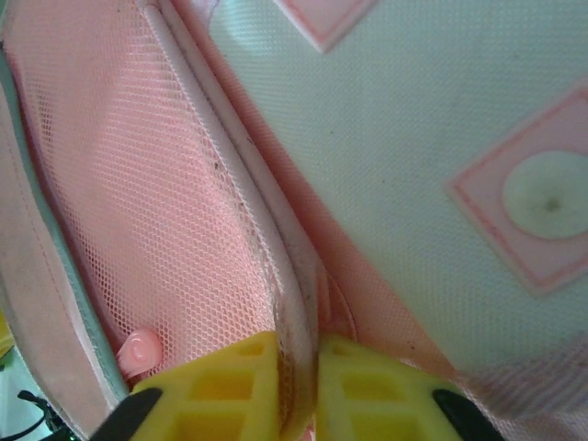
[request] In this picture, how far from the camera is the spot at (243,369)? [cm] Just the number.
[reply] 7.2
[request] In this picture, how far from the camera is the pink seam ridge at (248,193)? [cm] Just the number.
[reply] 9.2
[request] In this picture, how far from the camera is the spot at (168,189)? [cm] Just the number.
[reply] 11.4
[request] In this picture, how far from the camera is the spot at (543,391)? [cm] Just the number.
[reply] 6.8
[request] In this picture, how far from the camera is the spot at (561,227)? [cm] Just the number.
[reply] 6.4
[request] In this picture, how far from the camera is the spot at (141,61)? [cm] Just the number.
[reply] 11.0
